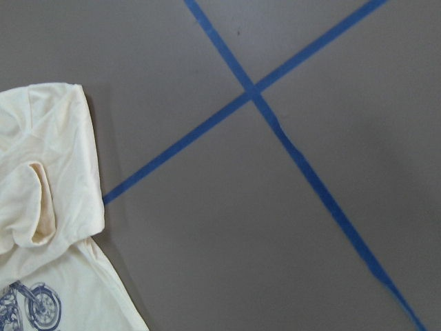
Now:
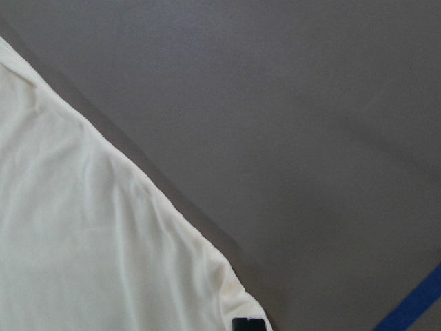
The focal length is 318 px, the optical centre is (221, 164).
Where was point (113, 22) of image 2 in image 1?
[208, 321]
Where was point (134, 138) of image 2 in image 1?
out of view
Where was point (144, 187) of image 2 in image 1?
out of view
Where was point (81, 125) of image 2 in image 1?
out of view
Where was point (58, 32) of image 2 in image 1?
[167, 307]
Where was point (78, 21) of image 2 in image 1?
[183, 306]
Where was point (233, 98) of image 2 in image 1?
out of view
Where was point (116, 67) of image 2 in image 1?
out of view
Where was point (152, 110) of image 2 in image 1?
out of view
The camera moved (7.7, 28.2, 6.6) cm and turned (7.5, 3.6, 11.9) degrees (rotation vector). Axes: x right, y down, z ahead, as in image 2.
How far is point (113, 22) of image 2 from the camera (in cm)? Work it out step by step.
Match in image 1: (208, 321)
Lens distortion: small
Corrected for the turn = (208, 321) rotated by (-7.5, -3.6, -11.9) degrees = (226, 378)
Disparity in y = 378 − 22 = 356 px
Pixels from centre = 378 − 164 = 214 px
Depth = (focal length × move down − pixels from centre × move ahead) / disparity = (318 × 28.2 − 214 × 6.6) / 356 = (8967.6 − 1412.4) / 356 = 7555.2 / 356 = 21.2 cm
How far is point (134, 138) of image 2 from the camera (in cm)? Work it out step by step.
Match in image 1: out of view, so can't triangulate
Estimated depth ≈ 19.8 cm
